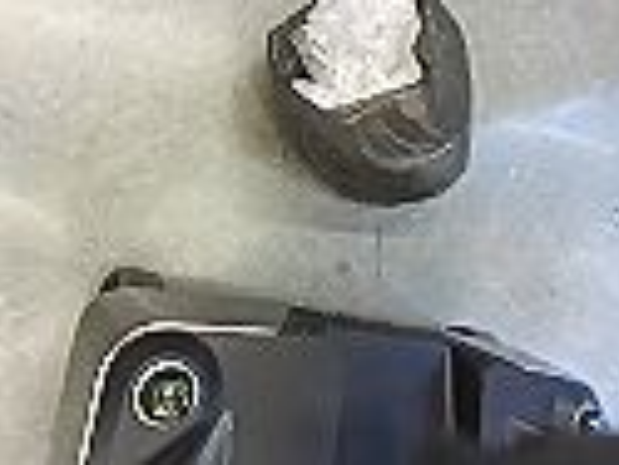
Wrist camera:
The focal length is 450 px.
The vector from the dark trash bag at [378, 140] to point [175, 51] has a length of 0.349 m.
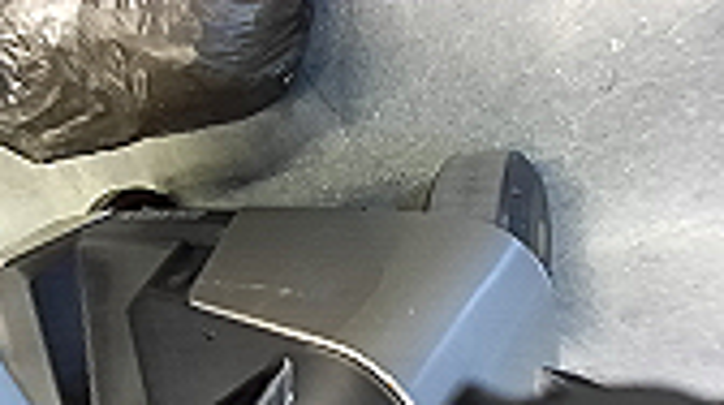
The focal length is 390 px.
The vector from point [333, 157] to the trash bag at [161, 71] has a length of 0.209 m.
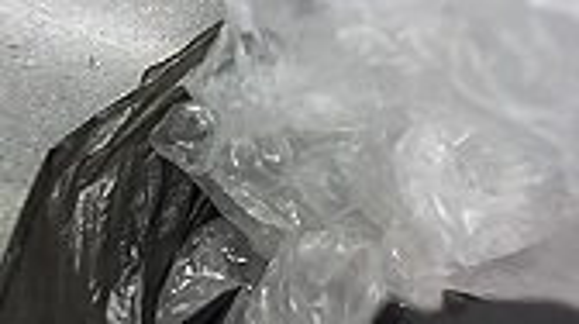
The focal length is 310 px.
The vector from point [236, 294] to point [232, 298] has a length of 0.005 m.
